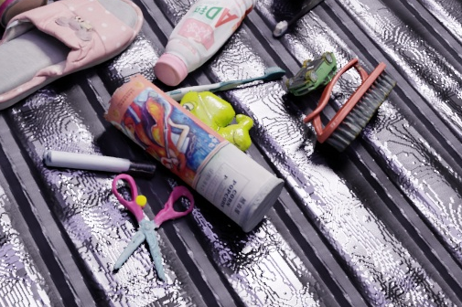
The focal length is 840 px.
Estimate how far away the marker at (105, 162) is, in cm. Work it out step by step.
Edge pixels: (42, 157), (155, 169)
Physical span across the line of sight ≈ 13.0 cm
Span in pixels = √((155 - 42)² + (169 - 157)²) = 114 px
Distance from the camera = focal length · physical span / span in pixels = 840 · 13.0 / 114 = 95.8 cm
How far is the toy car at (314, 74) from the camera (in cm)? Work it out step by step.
Edge pixels: (285, 87), (337, 62)
Physical span across the line of sight ≈ 7.6 cm
Span in pixels = √((337 - 285)² + (87 - 62)²) = 58 px
Distance from the camera = focal length · physical span / span in pixels = 840 · 7.6 / 58 = 110.1 cm
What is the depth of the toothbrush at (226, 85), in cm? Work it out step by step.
Edge pixels: (171, 97), (284, 70)
Physical span across the line of sight ≈ 15.1 cm
Span in pixels = √((284 - 171)² + (97 - 70)²) = 116 px
Distance from the camera = focal length · physical span / span in pixels = 840 · 15.1 / 116 = 109.3 cm
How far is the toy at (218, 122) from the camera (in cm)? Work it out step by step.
Edge pixels: (183, 94), (251, 142)
Physical span across the line of sight ≈ 10.2 cm
Span in pixels = √((251 - 183)² + (142 - 94)²) = 83 px
Distance from the camera = focal length · physical span / span in pixels = 840 · 10.2 / 83 = 103.2 cm
